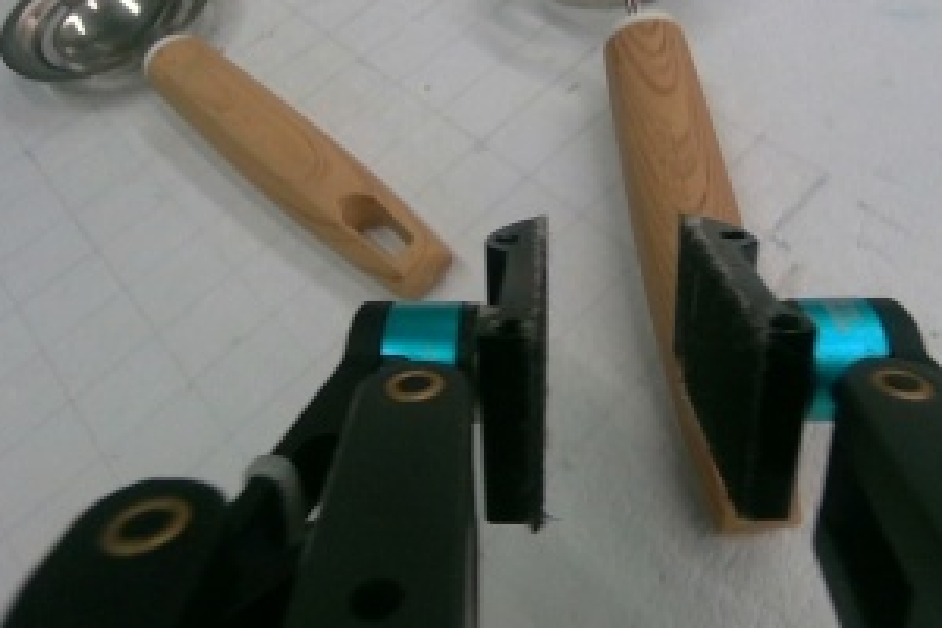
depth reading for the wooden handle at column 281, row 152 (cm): 17.5
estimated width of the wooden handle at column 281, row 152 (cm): 2.2
